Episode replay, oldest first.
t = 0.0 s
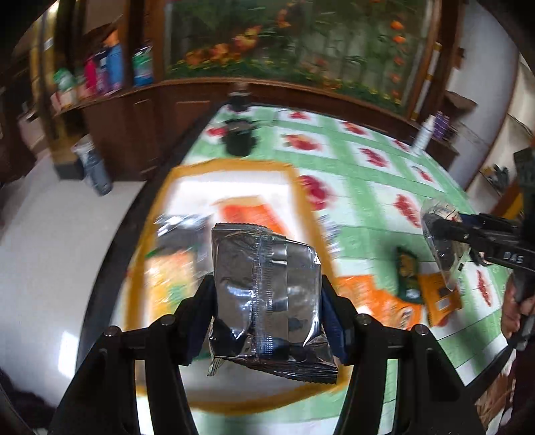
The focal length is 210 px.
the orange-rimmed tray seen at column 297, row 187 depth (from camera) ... 27.9 cm.
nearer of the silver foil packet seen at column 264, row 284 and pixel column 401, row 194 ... The silver foil packet seen at column 264, row 284.
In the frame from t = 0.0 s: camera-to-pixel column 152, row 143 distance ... 124.9 cm.
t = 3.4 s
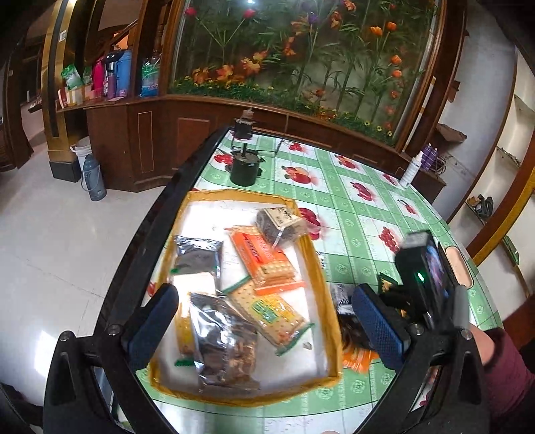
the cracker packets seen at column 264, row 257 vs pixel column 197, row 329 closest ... Pixel column 197, row 329.
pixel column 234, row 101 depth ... 113.0 cm.
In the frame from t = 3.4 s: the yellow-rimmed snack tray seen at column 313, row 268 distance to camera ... 26.8 cm.
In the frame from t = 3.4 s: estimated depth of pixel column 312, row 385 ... 15.4 cm.
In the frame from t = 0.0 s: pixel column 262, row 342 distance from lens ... 8.2 cm.
